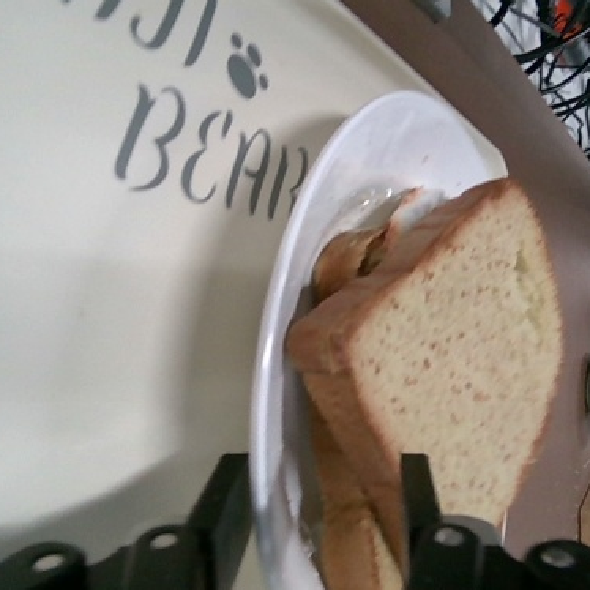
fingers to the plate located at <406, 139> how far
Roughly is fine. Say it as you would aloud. five inches
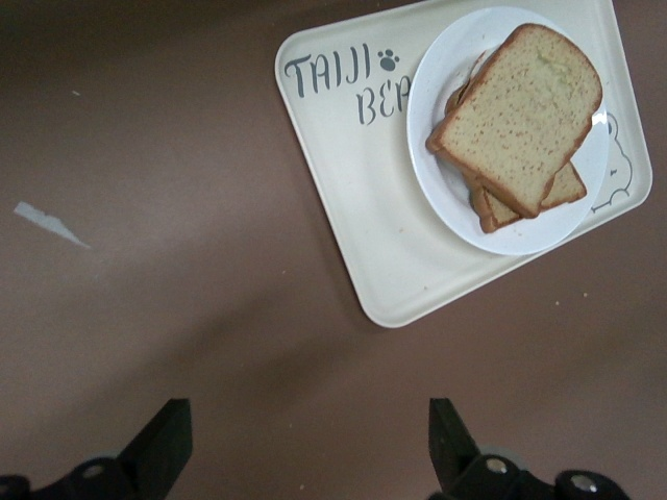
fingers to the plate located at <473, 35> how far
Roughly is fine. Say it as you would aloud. fourteen inches
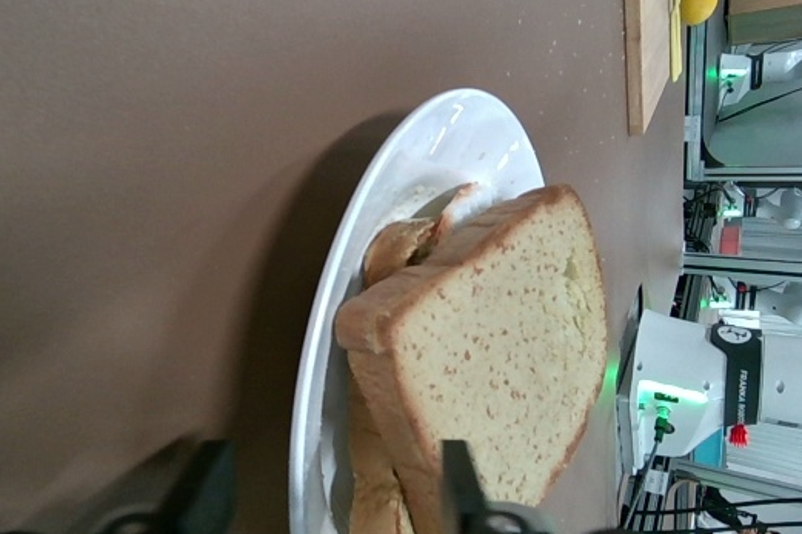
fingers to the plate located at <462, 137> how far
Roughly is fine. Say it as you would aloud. five inches
